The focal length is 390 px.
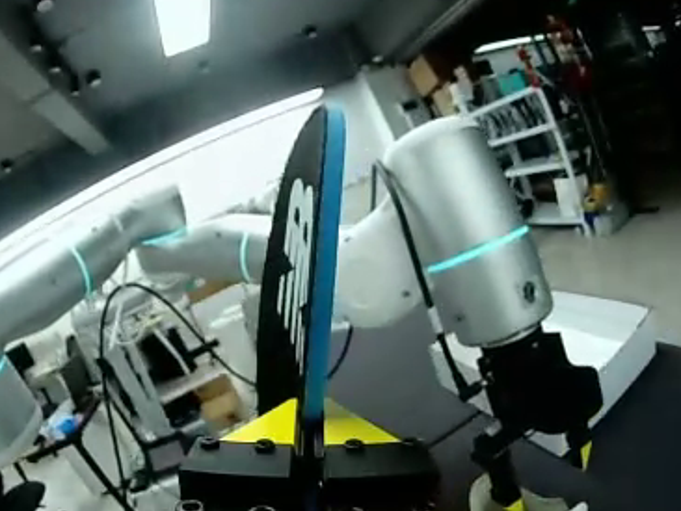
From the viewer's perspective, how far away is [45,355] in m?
4.12

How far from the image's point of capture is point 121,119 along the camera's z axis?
14.161 feet

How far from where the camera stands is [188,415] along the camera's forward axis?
2.21 meters

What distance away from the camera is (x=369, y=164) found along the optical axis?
523.7 centimetres

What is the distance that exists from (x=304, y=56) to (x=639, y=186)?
4520 mm

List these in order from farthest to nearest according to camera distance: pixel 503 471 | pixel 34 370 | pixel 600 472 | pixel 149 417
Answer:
pixel 34 370, pixel 149 417, pixel 600 472, pixel 503 471

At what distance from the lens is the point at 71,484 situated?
2.38m

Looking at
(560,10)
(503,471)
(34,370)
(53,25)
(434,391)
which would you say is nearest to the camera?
(503,471)

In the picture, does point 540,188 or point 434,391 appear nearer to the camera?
point 434,391

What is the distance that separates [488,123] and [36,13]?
4276 millimetres

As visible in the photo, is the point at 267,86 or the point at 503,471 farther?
the point at 267,86

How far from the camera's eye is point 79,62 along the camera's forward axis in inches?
109.18

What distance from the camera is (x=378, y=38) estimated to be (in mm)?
4846

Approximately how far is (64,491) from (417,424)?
3.36 meters

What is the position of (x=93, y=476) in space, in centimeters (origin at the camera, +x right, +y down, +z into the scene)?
(-177.0, 162.6, 212.7)

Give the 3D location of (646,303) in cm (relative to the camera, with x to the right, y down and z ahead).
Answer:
(184.4, 27.6, 182.6)

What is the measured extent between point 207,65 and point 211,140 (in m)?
0.98

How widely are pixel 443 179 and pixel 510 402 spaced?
201 millimetres

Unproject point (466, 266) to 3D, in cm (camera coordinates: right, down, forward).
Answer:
(9.9, 0.8, 30.1)

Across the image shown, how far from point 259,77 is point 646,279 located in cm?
484.6

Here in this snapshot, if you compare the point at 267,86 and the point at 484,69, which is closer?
the point at 484,69

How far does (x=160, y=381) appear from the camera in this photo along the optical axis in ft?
14.16

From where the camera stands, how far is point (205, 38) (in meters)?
2.11
